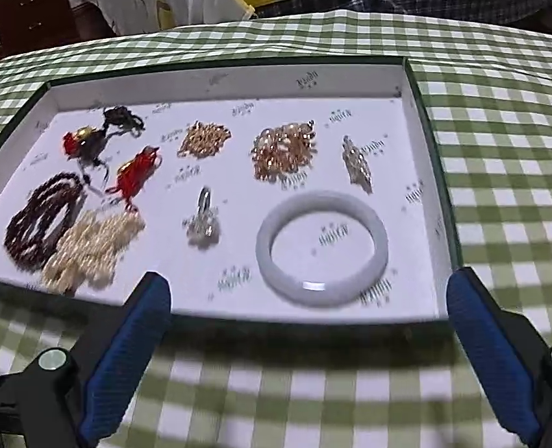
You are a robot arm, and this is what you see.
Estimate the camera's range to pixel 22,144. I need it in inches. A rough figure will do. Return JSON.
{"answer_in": 12}
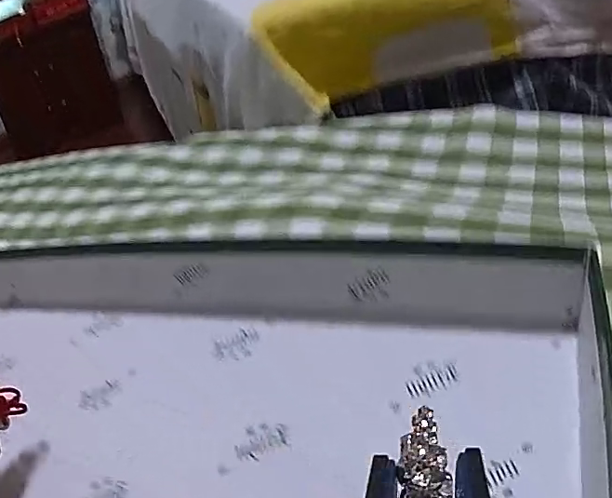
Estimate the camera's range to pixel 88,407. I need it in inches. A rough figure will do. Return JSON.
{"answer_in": 8}
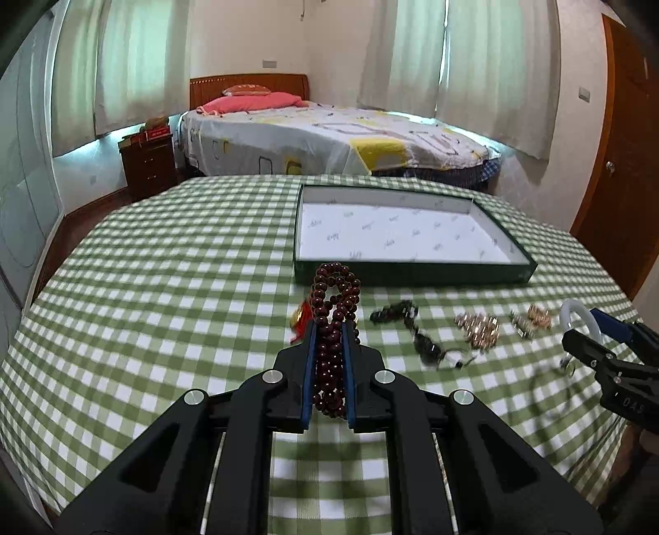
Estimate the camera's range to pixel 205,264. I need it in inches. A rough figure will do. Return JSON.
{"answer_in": 11}
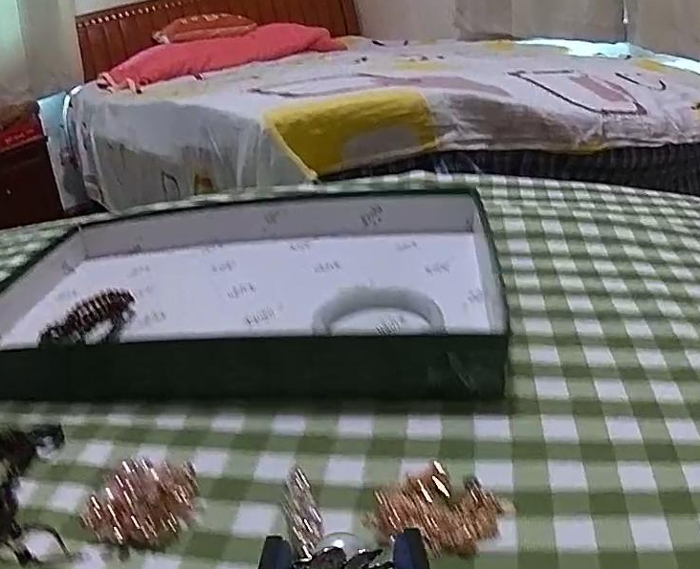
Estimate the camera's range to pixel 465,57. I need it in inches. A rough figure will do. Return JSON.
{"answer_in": 54}
